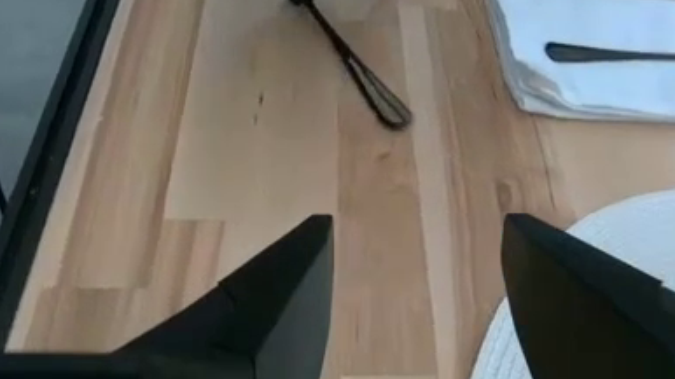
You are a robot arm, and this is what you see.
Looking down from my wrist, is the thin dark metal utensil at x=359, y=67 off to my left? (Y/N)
Y
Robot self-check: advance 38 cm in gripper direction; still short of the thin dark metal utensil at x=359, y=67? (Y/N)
N
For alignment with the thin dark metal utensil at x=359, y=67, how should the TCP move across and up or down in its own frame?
1.4 cm left, then 2.8 cm down
